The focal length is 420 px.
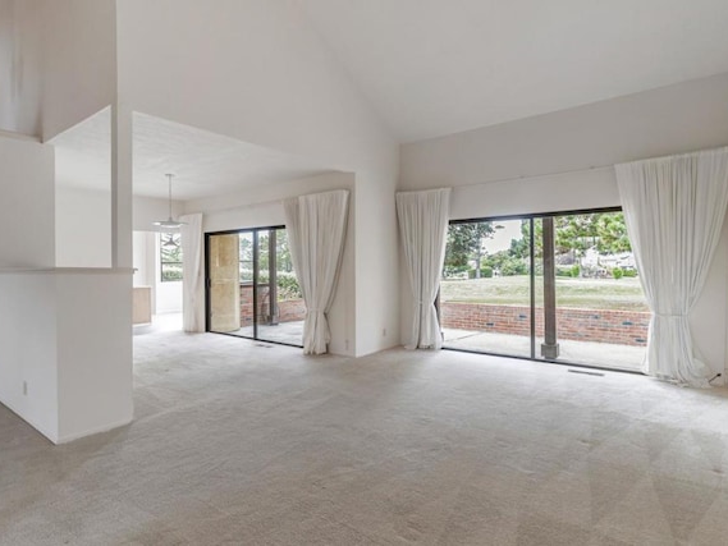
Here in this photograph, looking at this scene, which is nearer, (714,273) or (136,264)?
(714,273)

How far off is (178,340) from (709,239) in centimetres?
730

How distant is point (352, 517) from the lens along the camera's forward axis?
2149mm

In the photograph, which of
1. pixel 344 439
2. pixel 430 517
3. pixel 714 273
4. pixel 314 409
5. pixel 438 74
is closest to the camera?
pixel 430 517

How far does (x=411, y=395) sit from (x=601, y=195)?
3.20 metres

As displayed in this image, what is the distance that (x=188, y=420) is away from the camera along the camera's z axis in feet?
11.3

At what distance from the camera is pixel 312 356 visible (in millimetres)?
5877

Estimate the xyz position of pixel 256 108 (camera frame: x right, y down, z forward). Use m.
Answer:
(-1.15, -1.75, 4.44)

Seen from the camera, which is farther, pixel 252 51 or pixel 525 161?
pixel 525 161

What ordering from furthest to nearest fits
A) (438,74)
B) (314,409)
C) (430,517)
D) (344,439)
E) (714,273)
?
1. (438,74)
2. (714,273)
3. (314,409)
4. (344,439)
5. (430,517)

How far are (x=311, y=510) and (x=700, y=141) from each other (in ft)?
16.6

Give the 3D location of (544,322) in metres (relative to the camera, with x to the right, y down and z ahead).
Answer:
(2.28, 0.63, 5.39)

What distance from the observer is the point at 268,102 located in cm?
455

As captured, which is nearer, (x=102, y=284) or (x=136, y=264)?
(x=102, y=284)

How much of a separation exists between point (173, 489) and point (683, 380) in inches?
190

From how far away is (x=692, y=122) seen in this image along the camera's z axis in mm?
4461

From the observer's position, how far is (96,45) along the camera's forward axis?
356 cm

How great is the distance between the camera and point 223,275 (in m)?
8.11

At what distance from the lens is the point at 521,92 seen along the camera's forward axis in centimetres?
510

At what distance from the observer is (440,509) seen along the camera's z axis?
7.29ft

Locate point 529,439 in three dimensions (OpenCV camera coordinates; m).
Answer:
(1.20, 1.22, 3.11)

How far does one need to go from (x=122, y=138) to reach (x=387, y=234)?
3758mm

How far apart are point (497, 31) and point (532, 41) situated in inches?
15.5
